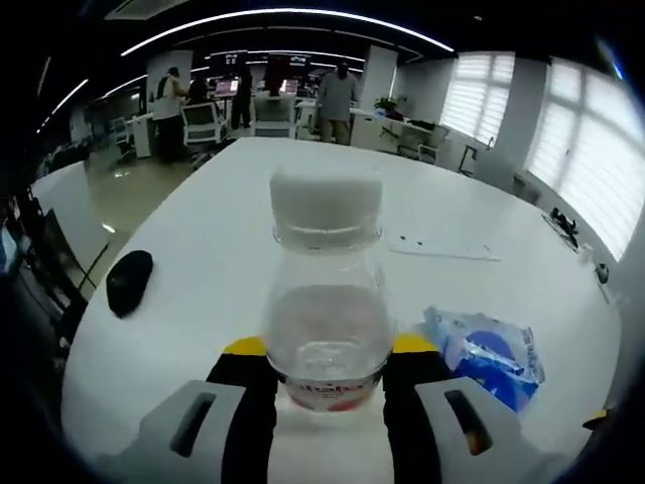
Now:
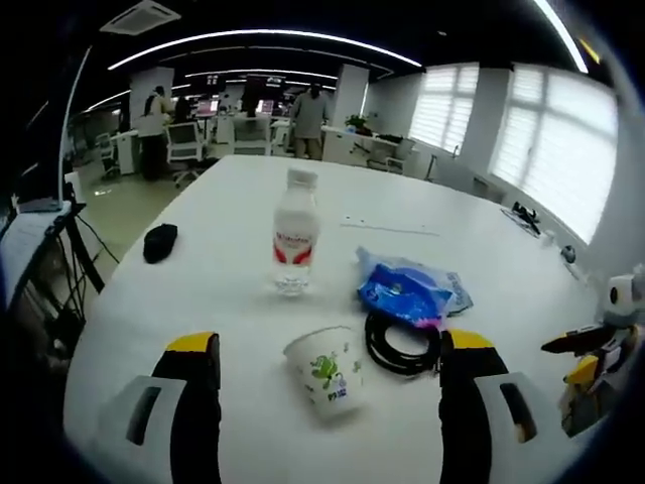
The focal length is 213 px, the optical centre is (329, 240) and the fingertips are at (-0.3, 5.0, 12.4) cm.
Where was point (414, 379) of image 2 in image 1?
out of view
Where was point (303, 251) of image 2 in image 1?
[348, 399]
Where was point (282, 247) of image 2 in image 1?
[307, 398]
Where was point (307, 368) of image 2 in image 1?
out of view
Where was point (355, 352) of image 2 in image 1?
out of view
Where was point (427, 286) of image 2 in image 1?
[512, 377]
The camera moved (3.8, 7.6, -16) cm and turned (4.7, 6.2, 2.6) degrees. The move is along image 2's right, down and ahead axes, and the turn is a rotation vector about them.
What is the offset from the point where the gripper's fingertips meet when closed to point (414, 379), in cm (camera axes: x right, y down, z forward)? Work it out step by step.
Match in image 1: out of view, so can't triangulate
Depth by eye ≈ 20.9 cm
Right of the camera ≈ 10.6 cm
Down from the camera ≈ 17.4 cm
From the fingertips = (right, down, depth) − fingertips = (10.6, 17.4, 20.9) − (-0.3, 5.0, 12.4) = (10.9, 12.4, 8.5) cm
Between the fingers? no
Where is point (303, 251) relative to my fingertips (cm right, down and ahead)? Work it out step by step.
Match in image 1: (348, 399)
Lens distortion: too large to triangulate
Depth by eye ≈ 24.9 cm
Right of the camera = (x − centre x) × depth / focal length = (303 − 329) × 24.9 / 213 = -3.0 cm
Down from the camera = (y − centre y) × depth / focal length = (251 − 240) × 24.9 / 213 = 1.3 cm
From the fingertips = (right, down, depth) − fingertips = (-3.0, 1.3, 24.9) − (-0.3, 5.0, 12.4) = (-2.7, -3.7, 12.5) cm
Between the fingers? no
